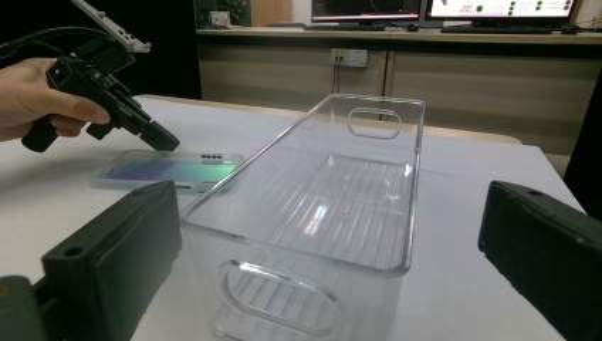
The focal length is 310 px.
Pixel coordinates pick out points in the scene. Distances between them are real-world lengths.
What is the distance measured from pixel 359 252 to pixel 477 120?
4.808ft

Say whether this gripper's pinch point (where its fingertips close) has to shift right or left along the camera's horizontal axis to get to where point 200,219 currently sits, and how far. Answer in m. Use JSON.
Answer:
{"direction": "left", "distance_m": 0.059}

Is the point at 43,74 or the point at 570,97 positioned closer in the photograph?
the point at 43,74

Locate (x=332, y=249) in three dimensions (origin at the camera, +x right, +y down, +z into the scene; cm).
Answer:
(2.4, 5.9, 22.8)

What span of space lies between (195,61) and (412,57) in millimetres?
986

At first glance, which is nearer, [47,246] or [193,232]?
[193,232]

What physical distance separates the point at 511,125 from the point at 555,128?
168 millimetres

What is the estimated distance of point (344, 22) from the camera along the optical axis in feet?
5.771

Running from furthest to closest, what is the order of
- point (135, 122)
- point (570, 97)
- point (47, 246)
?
point (570, 97) > point (135, 122) > point (47, 246)

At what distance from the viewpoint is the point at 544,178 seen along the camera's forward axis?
320 millimetres

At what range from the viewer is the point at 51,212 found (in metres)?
0.270

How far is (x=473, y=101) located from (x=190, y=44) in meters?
1.293

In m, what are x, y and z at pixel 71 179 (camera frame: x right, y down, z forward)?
(-0.240, 0.010, 0.322)

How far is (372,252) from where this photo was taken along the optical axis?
22.5 cm

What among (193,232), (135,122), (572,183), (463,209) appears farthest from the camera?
(572,183)

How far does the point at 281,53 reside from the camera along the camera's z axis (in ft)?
5.161

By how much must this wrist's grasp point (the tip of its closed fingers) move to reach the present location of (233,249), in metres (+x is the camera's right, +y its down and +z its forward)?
(-0.036, 0.026, 0.015)

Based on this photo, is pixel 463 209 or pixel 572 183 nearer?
pixel 463 209

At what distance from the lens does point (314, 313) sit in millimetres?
177

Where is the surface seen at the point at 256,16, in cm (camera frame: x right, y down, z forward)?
(-42.9, -149.6, 299.5)

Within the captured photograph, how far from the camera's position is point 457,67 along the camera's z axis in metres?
1.361

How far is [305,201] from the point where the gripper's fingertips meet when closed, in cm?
17.3

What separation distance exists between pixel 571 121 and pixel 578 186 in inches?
15.55

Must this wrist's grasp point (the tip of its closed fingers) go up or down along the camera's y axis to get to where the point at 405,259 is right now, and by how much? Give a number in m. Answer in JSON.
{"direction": "down", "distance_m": 0.025}

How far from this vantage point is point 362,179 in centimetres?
31.5

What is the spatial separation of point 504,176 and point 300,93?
1.391m

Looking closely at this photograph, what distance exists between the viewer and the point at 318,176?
1.052ft
